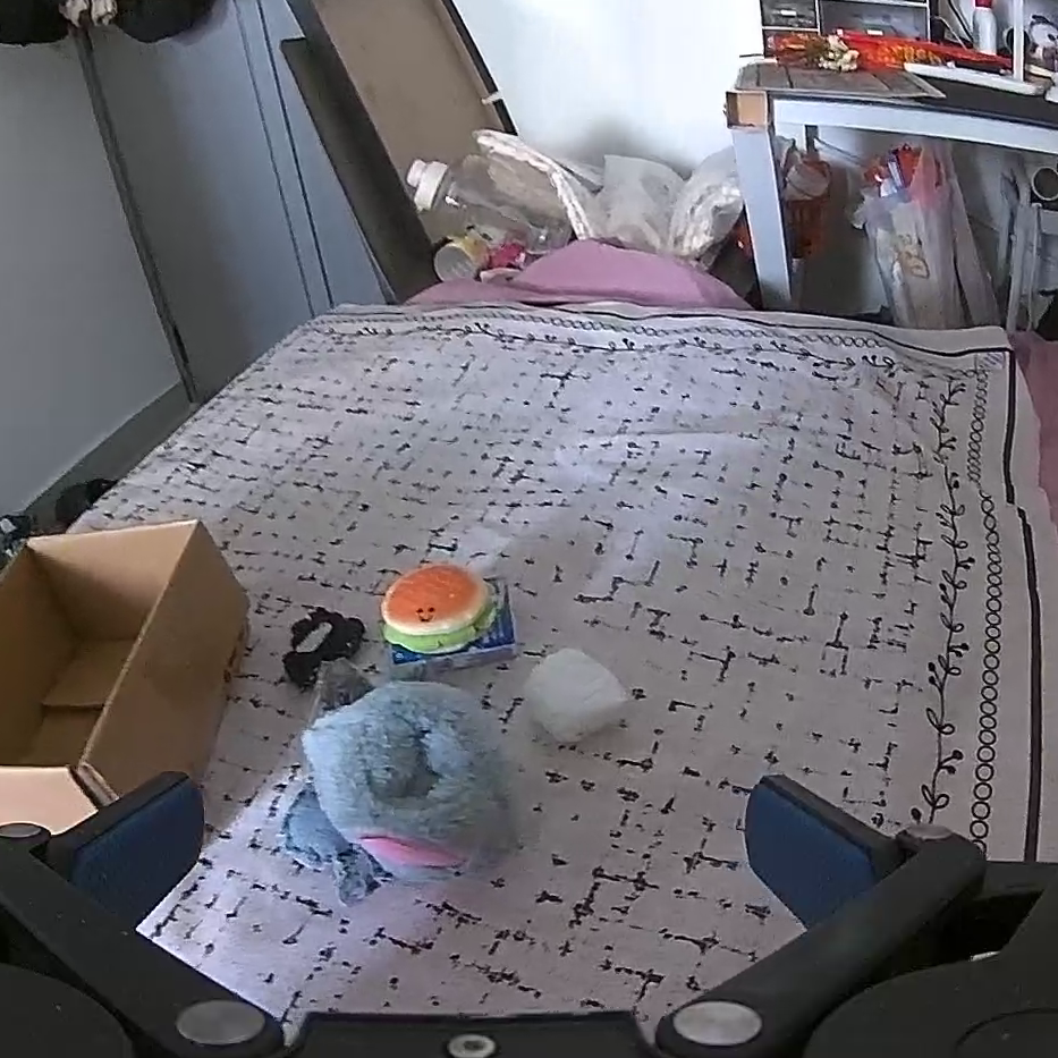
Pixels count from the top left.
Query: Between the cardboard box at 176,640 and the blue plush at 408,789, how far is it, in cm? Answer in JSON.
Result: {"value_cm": 18.2}
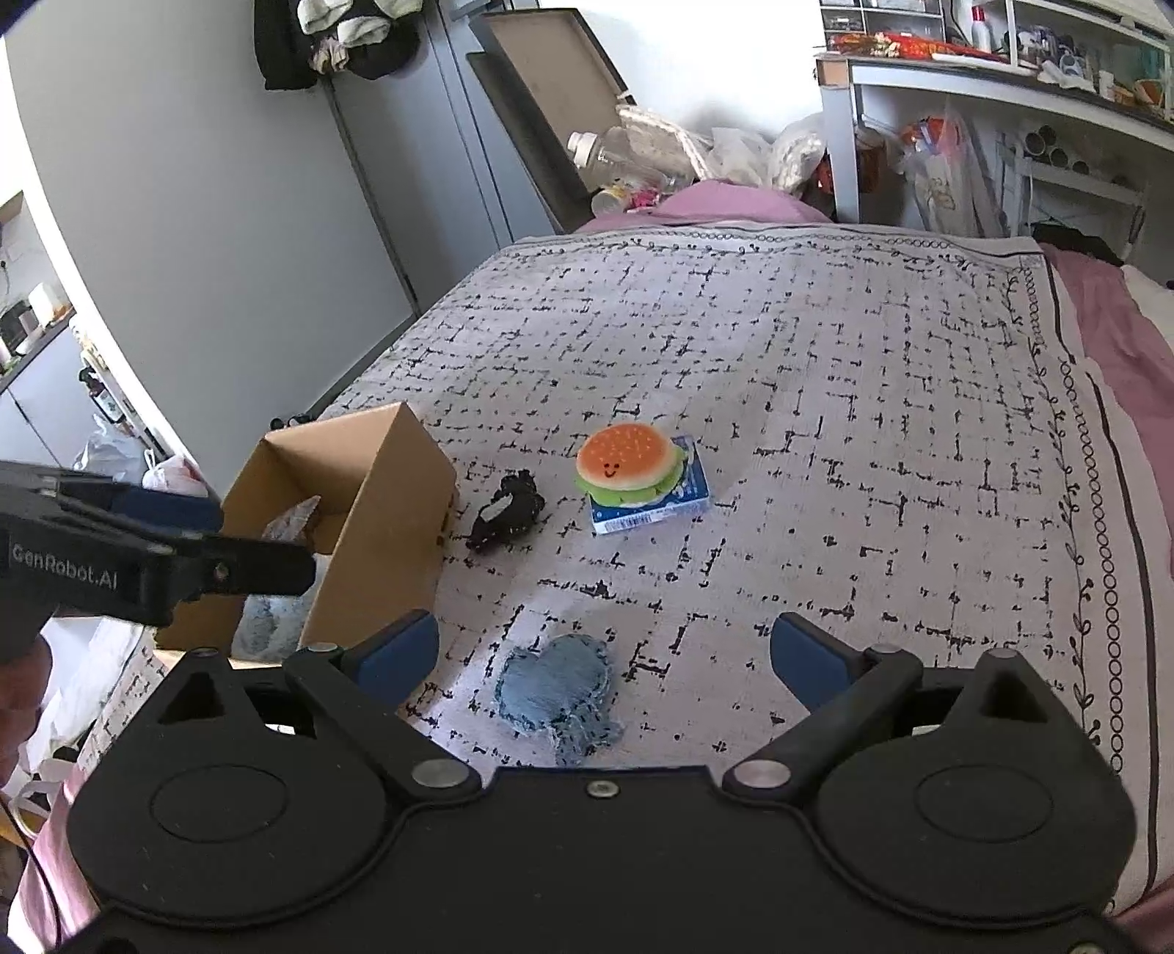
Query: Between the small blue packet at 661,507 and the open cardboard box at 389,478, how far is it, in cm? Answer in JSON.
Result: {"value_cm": 16.6}
